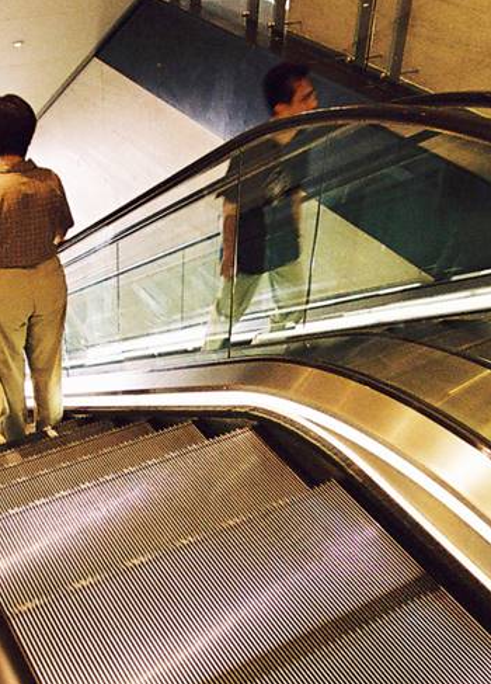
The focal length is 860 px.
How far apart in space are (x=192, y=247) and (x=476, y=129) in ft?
8.89

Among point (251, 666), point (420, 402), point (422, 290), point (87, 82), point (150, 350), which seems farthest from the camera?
point (87, 82)

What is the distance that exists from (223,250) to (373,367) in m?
1.60

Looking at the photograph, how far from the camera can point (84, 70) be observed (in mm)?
10840

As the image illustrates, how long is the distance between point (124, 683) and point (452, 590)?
3.40 feet

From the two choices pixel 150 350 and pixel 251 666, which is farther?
pixel 150 350

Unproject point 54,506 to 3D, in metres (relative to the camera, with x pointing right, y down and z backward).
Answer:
(-0.68, 0.58, -2.97)

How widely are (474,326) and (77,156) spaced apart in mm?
9155

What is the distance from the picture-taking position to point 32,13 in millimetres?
8196

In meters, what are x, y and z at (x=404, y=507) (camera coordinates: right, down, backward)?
(0.53, 0.55, -2.83)

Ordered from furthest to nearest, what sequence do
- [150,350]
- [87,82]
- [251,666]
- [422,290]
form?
1. [87,82]
2. [150,350]
3. [422,290]
4. [251,666]

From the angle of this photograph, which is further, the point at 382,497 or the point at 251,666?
the point at 382,497

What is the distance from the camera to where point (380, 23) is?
22.9 ft

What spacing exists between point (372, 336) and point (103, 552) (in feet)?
5.65

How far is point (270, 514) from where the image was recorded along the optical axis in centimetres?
278

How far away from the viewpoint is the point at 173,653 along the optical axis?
214cm

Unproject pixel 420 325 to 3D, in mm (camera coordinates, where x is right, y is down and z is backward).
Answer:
(760, -65, -3792)

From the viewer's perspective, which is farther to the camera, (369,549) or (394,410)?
(394,410)

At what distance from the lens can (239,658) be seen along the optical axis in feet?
7.09

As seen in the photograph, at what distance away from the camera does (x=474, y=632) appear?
226cm

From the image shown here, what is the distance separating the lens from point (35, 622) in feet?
7.10

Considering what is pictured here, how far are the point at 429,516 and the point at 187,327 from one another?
3.14 m

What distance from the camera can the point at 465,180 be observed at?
424cm
